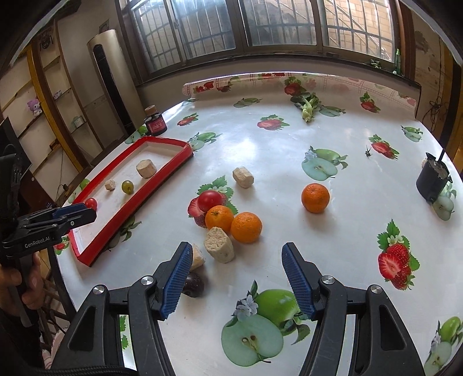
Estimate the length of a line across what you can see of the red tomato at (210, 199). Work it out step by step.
True span ≈ 3.4 cm
Opposite edges: (198, 205), (221, 194)
Apparent span = sqrt((221 - 198)^2 + (205 - 194)^2) = 25 px
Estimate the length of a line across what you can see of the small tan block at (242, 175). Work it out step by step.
True span ≈ 3.3 cm
Opposite edges: (236, 168), (250, 185)
Apparent span = sqrt((250 - 236)^2 + (185 - 168)^2) = 22 px
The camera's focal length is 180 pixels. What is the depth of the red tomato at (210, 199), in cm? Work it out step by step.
Depth = focal length * true span / apparent span = 180 * 3.4 / 25 = 24.5 cm
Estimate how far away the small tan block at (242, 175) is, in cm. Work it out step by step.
Depth = focal length * true span / apparent span = 180 * 3.3 / 22 = 27.0 cm
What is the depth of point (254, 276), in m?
0.17
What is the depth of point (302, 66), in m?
0.92
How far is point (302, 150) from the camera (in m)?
0.30
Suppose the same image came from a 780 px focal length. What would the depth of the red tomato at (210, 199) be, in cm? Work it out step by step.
Depth = focal length * true span / apparent span = 780 * 3.4 / 25 = 106.1 cm
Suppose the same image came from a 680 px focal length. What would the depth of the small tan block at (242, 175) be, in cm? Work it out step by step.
Depth = focal length * true span / apparent span = 680 * 3.3 / 22 = 102.0 cm
